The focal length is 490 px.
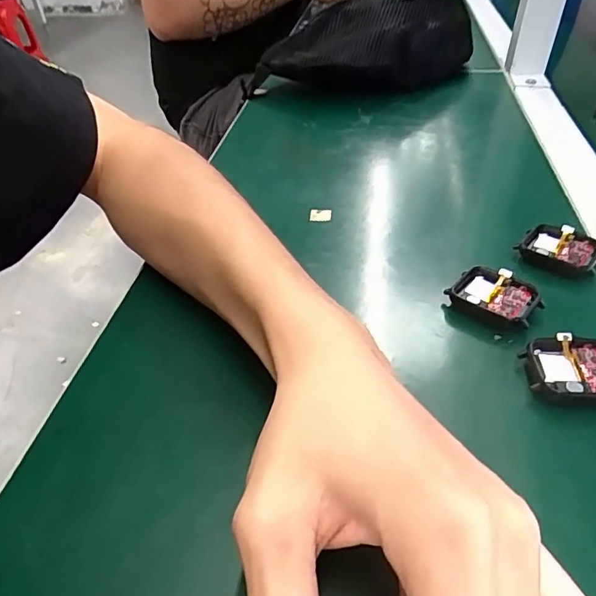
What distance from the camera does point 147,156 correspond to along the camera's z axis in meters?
0.314

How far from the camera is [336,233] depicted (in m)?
0.349

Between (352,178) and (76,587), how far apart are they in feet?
1.129

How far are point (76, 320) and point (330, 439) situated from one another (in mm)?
1406

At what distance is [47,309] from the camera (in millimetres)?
1432

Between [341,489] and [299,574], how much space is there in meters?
0.026

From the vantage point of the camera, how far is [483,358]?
26.5 centimetres

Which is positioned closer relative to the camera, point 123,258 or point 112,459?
point 112,459

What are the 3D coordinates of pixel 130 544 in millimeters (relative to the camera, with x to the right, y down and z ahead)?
(-66, 97, 187)

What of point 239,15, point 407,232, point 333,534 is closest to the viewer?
point 333,534

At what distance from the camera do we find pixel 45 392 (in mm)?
1242

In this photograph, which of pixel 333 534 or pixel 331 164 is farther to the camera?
pixel 331 164

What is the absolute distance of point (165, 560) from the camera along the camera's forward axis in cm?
18.1

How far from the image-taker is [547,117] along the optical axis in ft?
1.911

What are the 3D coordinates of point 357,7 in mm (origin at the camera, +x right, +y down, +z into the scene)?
(67, -328, 568)

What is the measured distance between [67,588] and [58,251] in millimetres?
1672

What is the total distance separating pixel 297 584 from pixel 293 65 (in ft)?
1.776

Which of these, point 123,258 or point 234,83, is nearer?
point 234,83

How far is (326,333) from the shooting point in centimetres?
19.8

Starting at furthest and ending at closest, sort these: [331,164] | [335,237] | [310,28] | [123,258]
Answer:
[123,258] → [310,28] → [331,164] → [335,237]

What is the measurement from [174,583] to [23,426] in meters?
1.231

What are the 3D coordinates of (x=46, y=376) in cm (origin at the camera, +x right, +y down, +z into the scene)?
(-65.7, 20.5, 126.0)

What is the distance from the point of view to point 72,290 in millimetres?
1521
